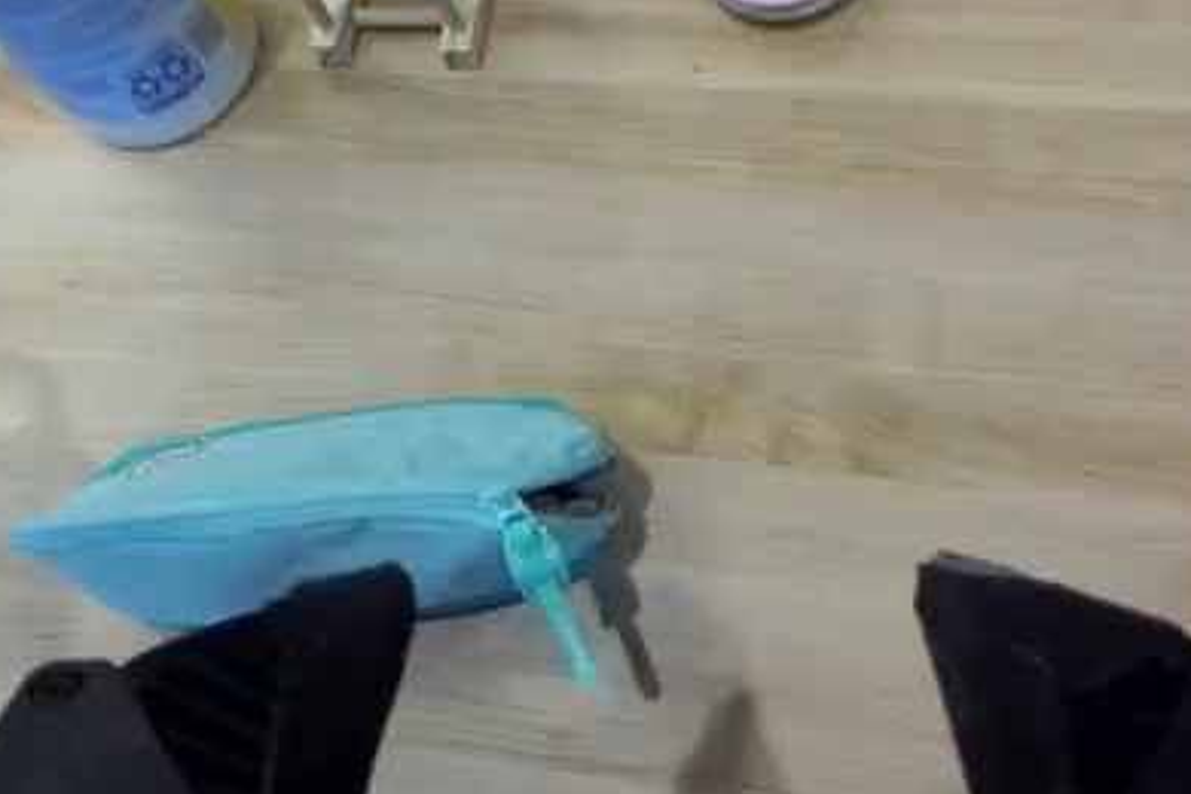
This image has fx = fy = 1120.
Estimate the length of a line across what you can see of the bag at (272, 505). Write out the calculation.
Real size ≈ 20.3 cm
Edges: (84, 483), (605, 544)
Apparent size = √((605 - 84)² + (544 - 483)²) = 525 px
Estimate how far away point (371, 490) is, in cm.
39.0
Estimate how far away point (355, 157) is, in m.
0.544
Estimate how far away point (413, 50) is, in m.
0.557
